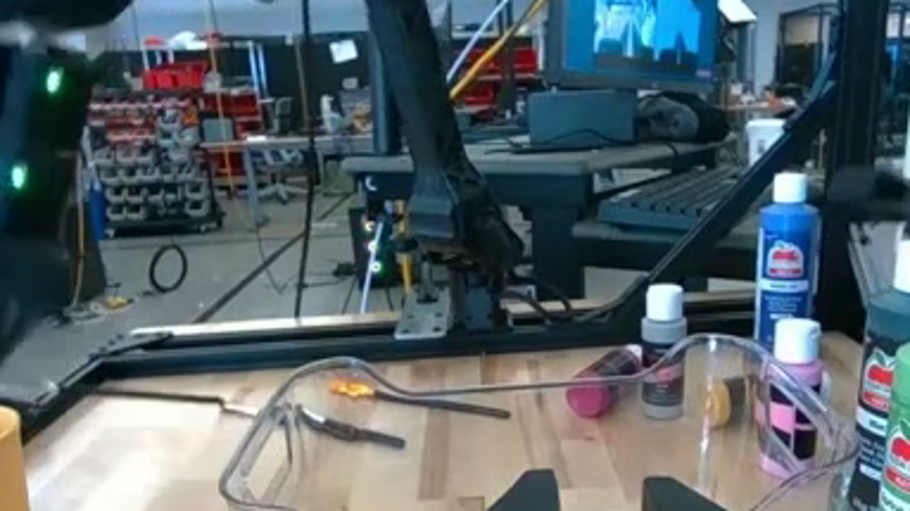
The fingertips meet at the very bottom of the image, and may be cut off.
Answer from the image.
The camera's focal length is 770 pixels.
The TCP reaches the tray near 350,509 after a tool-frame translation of 10 centimeters to the left, 14 centimeters down and 24 centimeters forward.
